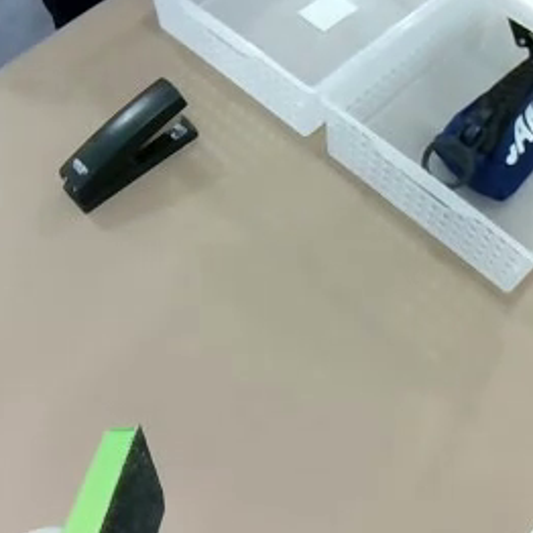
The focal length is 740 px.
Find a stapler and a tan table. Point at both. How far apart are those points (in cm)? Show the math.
Stapler: pixel (131, 143), depth ≈ 56.3 cm
Tan table: pixel (257, 373), depth ≈ 52.0 cm
Offset across the image ≈ 19.7 cm
Depth offset = 56.3 − 52.0 = 4.3 cm
Straight-line distance = √(offset across the image² + depth offset²) = √(19.7² + 4.3²) = 20.2 cm
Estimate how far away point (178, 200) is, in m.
0.590
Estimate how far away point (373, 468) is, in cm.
48.9
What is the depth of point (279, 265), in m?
0.566
